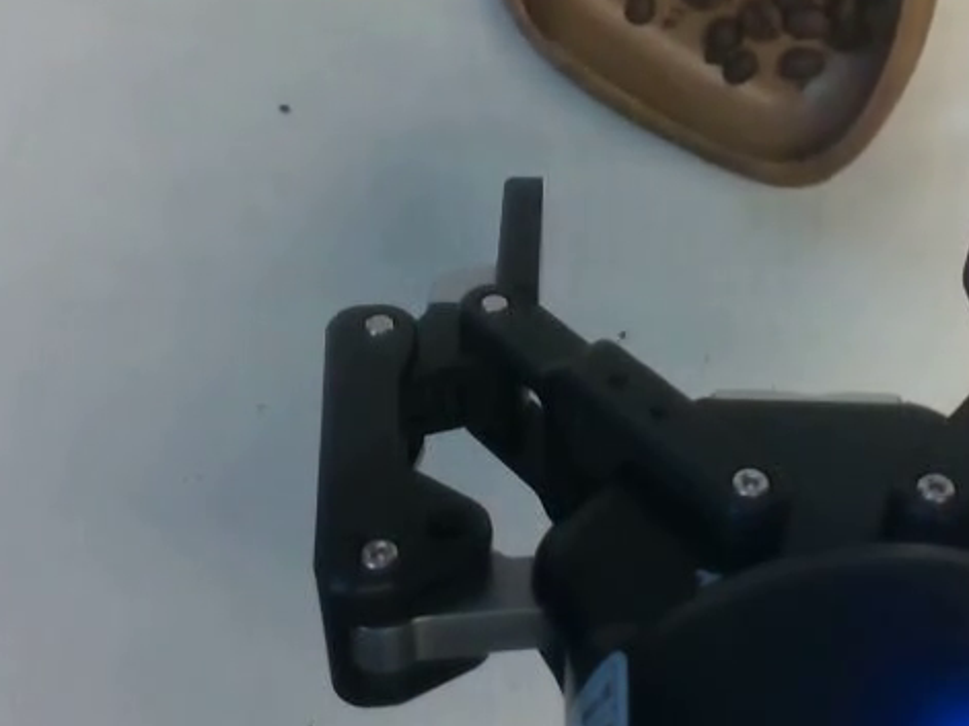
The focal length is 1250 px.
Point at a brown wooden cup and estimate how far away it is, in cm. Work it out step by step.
Location: (725, 17)
Opposite edges: (521, 27), (926, 27)
Apparent size = 926 − 521 = 405 px
Actual size ≈ 8.9 cm
Distance = focal length × actual size / apparent size = 1250 × 8.9 / 405 = 27.5 cm
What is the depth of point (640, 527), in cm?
14.3
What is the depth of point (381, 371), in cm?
17.1
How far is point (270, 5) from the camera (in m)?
0.31
